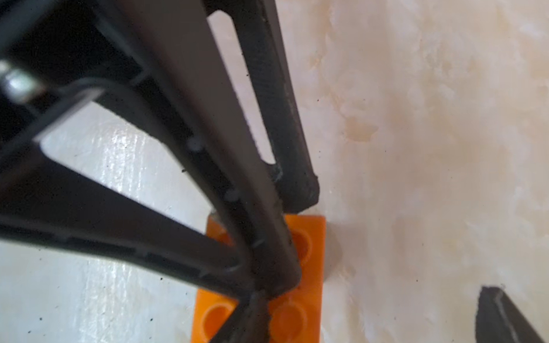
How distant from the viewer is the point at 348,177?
0.247 metres

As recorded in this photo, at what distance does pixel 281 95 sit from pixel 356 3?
189 mm

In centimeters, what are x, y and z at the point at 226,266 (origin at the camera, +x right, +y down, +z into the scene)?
(-1.0, 2.0, 10.3)

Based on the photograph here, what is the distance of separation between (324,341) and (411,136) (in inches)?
4.79

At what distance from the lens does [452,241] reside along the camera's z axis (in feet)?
0.769

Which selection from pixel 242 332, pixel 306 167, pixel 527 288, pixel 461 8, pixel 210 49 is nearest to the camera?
pixel 210 49

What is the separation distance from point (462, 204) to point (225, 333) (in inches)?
7.57

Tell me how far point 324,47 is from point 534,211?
17.0 centimetres

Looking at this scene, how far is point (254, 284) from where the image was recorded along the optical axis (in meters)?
0.105

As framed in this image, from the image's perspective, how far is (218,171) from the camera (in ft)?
0.265

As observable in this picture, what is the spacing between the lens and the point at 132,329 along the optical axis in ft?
0.829

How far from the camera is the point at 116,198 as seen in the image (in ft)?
0.331

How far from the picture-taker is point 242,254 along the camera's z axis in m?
0.098

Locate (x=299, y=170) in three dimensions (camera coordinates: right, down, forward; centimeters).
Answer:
(0.8, -0.1, 11.1)

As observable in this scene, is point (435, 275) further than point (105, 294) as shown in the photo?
No

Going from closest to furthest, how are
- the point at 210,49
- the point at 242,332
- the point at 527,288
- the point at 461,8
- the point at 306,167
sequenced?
the point at 210,49, the point at 242,332, the point at 306,167, the point at 527,288, the point at 461,8

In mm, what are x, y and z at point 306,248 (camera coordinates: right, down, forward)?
(10, 18, 111)

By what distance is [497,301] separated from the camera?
0.087 metres

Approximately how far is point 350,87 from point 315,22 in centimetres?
5.0

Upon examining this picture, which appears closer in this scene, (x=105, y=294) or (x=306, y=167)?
(x=306, y=167)

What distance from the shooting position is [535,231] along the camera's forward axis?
22.8cm

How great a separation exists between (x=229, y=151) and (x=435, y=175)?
0.198 m

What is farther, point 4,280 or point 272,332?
point 4,280
